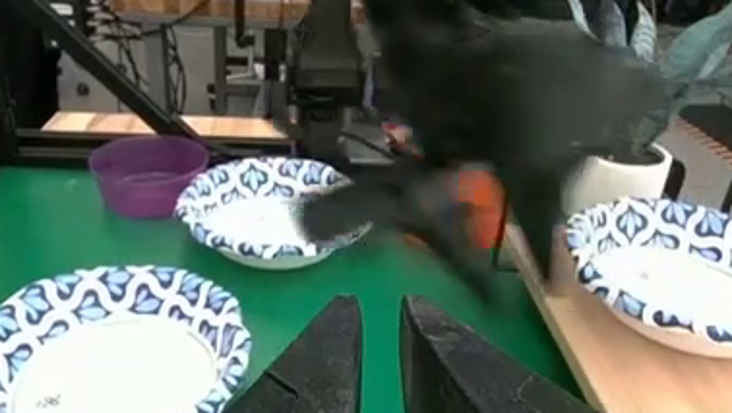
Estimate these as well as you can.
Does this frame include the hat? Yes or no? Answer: no
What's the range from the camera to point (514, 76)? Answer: 9.7 inches
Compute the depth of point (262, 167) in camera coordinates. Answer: 27.2 inches
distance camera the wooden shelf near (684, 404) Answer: 15.1 inches
